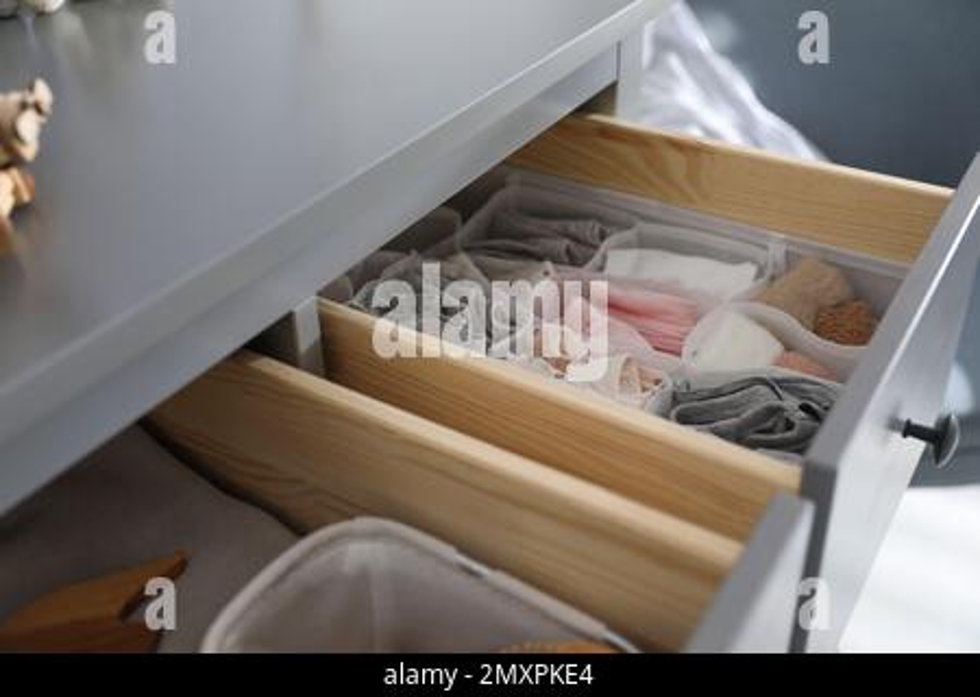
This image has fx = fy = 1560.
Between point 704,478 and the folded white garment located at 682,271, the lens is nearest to point 704,478.
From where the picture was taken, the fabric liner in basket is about 81.8 cm away.
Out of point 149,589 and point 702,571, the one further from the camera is point 149,589.
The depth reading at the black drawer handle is 92.4 cm.
